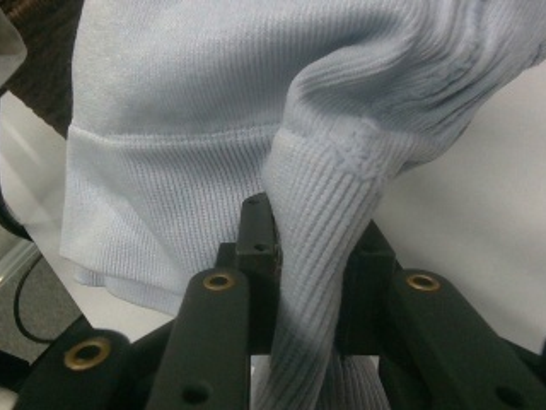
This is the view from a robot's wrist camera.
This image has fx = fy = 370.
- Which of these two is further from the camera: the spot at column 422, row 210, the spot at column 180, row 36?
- The spot at column 422, row 210
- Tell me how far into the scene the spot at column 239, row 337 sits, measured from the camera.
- Approx. 60 millimetres
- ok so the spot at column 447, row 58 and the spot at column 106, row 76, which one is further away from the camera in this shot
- The spot at column 106, row 76
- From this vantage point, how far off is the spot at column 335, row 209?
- Approx. 78 millimetres
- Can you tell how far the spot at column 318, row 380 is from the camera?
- Approx. 81 millimetres
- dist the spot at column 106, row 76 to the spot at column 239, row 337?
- Approx. 92 millimetres
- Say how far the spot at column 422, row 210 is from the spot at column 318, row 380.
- Approx. 154 millimetres
